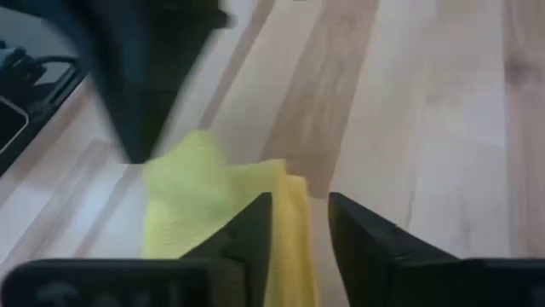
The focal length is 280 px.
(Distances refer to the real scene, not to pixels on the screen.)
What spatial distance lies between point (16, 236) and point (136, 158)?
0.128 metres

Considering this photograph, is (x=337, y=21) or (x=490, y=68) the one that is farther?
(x=337, y=21)

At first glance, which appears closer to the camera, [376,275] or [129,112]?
[376,275]

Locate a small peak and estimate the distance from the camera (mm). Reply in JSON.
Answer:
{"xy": [200, 149], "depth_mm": 179}

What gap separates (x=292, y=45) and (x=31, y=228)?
221 millimetres

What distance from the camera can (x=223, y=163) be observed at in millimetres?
174

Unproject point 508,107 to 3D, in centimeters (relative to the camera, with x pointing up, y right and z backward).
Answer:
(2.8, 14.0, -16.2)

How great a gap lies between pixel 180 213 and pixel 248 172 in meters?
0.046

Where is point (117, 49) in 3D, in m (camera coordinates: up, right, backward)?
(0.040, -0.059, -0.104)

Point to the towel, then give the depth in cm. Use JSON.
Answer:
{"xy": [294, 248], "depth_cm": 13.9}

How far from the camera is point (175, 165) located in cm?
17.3

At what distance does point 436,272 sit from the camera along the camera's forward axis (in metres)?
0.042

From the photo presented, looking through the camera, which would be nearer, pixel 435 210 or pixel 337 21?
pixel 435 210

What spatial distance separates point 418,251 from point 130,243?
0.153 metres

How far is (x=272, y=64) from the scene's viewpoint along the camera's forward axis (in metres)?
0.215

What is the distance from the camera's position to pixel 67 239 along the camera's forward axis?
16.6cm

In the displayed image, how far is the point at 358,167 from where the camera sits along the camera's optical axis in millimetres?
160

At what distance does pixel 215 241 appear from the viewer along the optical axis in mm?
66

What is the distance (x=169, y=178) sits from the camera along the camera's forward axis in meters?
0.169
